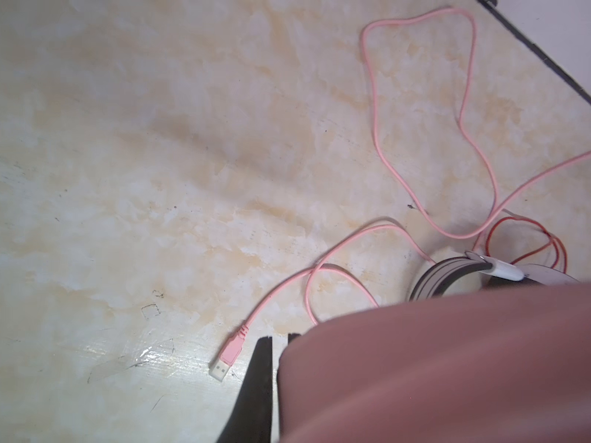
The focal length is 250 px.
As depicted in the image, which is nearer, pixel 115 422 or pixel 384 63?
pixel 115 422

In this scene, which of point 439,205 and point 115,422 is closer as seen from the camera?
point 115,422

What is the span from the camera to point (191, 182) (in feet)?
0.733

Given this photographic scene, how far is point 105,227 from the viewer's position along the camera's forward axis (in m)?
0.199

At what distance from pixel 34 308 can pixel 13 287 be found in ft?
0.070

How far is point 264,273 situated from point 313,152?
0.131 m

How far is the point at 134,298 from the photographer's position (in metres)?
0.210

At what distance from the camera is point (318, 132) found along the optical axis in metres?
0.270

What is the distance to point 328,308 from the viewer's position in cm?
28.2

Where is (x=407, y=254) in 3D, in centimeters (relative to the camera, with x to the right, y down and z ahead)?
(13.8, 3.7, 32.1)

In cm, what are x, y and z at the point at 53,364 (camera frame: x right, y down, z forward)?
(-19.6, 10.8, 19.0)

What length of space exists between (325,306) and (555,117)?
1.579ft

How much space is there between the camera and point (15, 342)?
18.0 cm

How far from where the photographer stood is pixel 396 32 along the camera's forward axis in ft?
1.000

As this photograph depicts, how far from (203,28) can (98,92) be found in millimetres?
109

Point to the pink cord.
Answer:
[374,126]

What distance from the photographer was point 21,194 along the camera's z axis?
6.95 inches

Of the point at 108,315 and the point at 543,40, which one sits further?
the point at 543,40
